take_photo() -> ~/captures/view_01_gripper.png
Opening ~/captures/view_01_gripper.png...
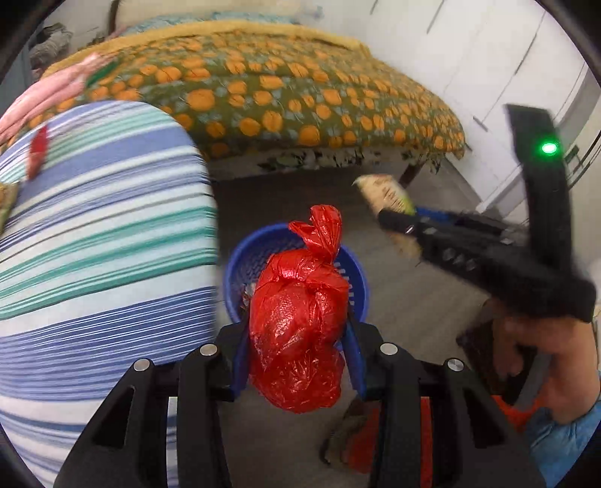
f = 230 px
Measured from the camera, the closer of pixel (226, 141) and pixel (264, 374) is pixel (264, 374).
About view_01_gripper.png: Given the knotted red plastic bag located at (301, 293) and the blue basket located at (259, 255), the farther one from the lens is the blue basket.
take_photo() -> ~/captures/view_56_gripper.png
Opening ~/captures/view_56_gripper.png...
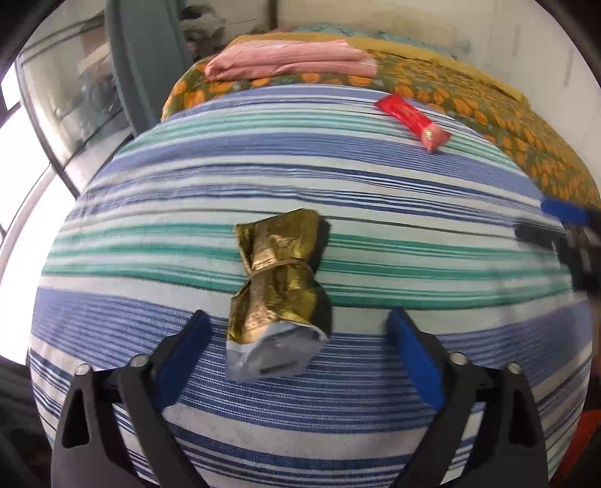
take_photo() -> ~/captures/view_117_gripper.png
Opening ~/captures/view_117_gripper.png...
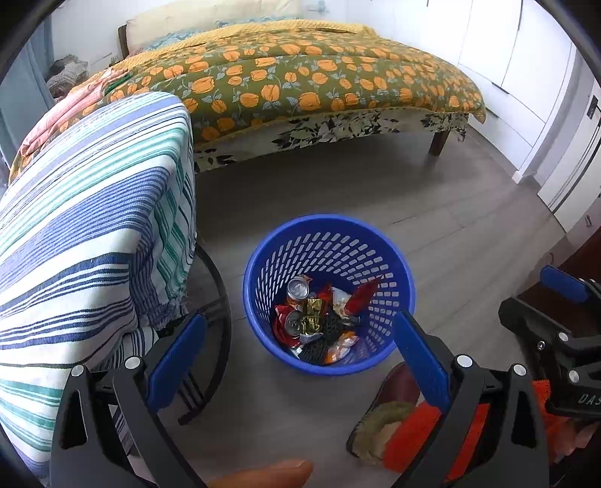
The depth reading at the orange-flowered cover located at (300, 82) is 42 cm.
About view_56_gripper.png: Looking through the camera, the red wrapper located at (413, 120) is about 22 cm away.
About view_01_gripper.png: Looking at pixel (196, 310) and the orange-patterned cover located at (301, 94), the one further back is the orange-patterned cover located at (301, 94).
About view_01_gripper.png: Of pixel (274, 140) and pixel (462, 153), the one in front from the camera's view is pixel (274, 140).
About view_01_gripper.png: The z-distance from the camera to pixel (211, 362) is 7 cm.
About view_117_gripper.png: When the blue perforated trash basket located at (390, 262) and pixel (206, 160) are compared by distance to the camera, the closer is the blue perforated trash basket located at (390, 262).
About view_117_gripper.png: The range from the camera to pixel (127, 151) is 16 cm.
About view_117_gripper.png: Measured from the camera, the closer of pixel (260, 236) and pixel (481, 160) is pixel (260, 236).
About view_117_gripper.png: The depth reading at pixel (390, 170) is 86 cm.
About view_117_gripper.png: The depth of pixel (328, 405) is 45 cm.
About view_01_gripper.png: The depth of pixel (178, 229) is 15 cm.
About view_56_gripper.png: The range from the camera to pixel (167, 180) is 19 cm.
